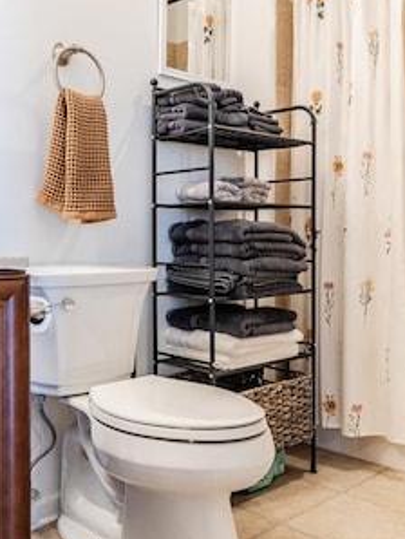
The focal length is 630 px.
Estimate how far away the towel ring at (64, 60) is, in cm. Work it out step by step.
Edge pixels: (59, 41), (59, 90)
True size ≈ 15.5 cm
Apparent size = 90 - 41 = 49 px
Distance from the camera = focal length * true size / apparent size = 630 * 15.5 / 49 = 199.3 cm
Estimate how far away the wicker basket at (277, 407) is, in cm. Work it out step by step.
Edge pixels: (244, 396), (309, 375)
True size ≈ 24.2 cm
Apparent size = sqrt((309 - 244)^2 + (396 - 375)^2) = 68 px
Distance from the camera = focal length * true size / apparent size = 630 * 24.2 / 68 = 224.2 cm
